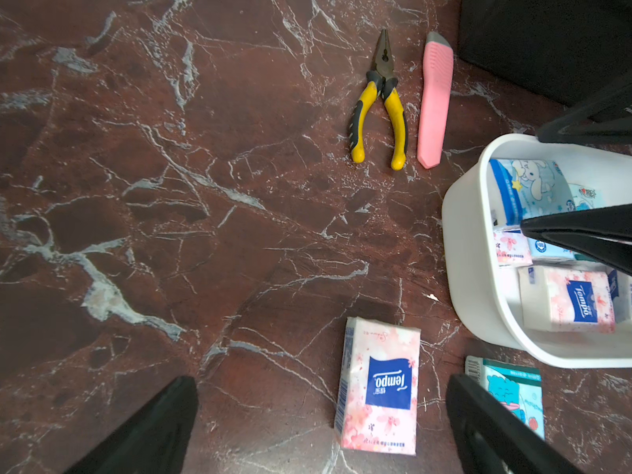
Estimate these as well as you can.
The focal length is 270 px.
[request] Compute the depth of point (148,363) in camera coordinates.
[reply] About 178 mm from the camera.
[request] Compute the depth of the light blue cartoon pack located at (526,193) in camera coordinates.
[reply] About 205 mm from the camera.
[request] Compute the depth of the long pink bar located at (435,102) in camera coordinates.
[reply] About 273 mm from the camera.
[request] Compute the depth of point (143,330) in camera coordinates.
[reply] About 181 mm from the camera.
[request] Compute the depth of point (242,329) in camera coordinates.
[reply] About 194 mm from the camera.
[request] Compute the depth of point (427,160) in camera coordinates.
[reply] About 260 mm from the camera.
